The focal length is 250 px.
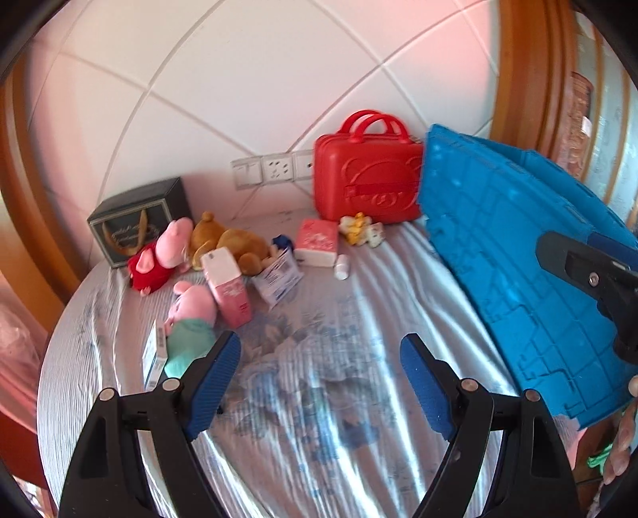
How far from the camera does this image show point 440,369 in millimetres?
84

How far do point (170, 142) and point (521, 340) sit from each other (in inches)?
31.60

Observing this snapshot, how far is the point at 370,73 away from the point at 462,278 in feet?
1.750

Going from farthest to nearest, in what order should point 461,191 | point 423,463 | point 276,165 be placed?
point 276,165 → point 461,191 → point 423,463

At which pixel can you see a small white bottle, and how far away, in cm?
[341, 267], 48.7 cm

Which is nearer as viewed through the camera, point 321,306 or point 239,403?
point 239,403

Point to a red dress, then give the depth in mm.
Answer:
(155, 275), 427 mm

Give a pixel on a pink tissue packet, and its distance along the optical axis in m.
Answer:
(316, 240), 0.504 m

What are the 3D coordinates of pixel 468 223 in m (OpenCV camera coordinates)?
(0.254, -0.074, 0.354)

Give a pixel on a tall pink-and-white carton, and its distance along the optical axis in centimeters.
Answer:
[227, 284], 34.4 centimeters

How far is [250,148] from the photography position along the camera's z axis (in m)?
0.535

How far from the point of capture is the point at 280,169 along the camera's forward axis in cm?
59.1

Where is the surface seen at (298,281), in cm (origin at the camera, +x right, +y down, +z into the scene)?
(-3.9, 2.9, 48.7)

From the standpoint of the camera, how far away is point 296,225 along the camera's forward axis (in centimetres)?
63.2

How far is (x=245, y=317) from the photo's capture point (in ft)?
1.326

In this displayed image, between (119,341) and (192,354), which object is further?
(119,341)

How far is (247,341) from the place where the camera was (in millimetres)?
397

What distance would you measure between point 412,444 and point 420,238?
46.6cm

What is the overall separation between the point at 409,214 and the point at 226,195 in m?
0.479

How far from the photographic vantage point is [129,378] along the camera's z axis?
12.81 inches

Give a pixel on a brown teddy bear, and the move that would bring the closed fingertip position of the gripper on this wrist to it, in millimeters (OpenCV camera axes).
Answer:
[229, 242], offset (-163, -79, 300)

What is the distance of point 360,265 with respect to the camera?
513 millimetres

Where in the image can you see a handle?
[379,118]
